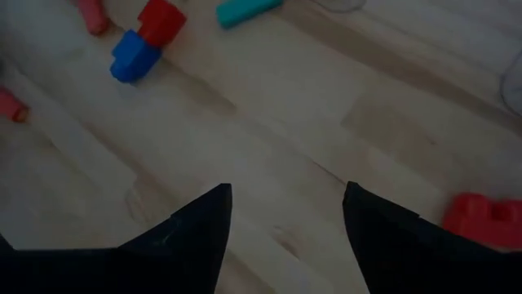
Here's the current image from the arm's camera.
To face the red chunky brick seen at (x=488, y=220) head-on, the hand should translate 17 centimetres to the right and 8 centimetres down.
Measured along the approach axis, the fingertips are short of the red chunky brick seen at (x=488, y=220) by 9 centimetres.
